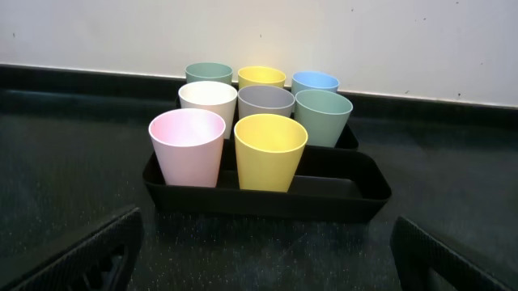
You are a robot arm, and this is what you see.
The yellow cup near (270,134) width (mm)? Digits only.
62
How far away from the viewer does the black tray near (348,201) sit (mm)? Digits only.
254
Quick one: depth of the yellow cup near (270,134) (mm)? Digits only.
296
